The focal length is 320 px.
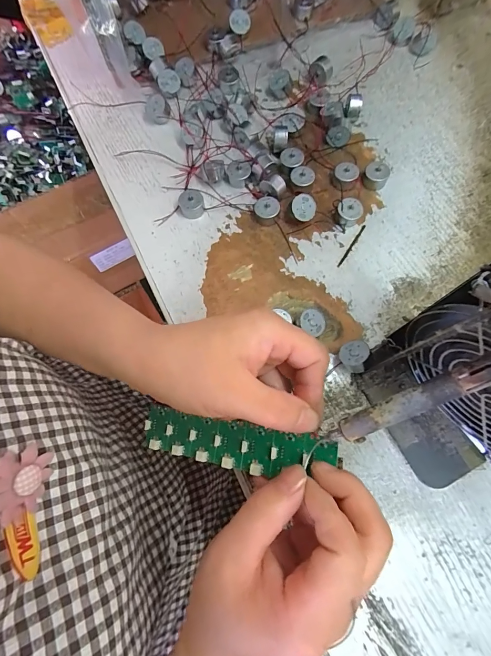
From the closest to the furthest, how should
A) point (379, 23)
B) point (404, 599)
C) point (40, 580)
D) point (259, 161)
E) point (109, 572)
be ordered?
point (40, 580), point (109, 572), point (404, 599), point (259, 161), point (379, 23)

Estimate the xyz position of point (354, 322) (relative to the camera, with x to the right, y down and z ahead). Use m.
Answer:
(0.095, -0.004, 0.280)

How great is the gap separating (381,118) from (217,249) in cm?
23.8

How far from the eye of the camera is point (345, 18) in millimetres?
386

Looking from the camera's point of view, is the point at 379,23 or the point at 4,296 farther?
the point at 379,23

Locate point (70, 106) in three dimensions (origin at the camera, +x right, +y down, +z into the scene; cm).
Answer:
(-19.4, -24.5, 35.9)

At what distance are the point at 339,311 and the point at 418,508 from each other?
0.521 feet

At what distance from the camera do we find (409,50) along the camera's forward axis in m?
0.378

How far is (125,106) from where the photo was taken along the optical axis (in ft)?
1.158

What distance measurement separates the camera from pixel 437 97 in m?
0.363

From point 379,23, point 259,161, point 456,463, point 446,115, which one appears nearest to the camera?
point 456,463

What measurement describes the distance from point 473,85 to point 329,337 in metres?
0.355

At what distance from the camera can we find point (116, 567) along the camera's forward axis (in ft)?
0.657

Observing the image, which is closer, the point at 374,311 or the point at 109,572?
the point at 109,572

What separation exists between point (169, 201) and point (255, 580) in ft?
1.006

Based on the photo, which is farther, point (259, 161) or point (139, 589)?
point (259, 161)

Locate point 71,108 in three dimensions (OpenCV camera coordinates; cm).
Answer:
(-19.3, -24.3, 35.8)

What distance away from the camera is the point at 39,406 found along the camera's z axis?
0.204 meters

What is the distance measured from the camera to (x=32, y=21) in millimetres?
408

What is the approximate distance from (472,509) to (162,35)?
55.9cm

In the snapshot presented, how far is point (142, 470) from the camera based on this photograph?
30.4 centimetres

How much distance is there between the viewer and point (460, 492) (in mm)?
238

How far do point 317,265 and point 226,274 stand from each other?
0.085m
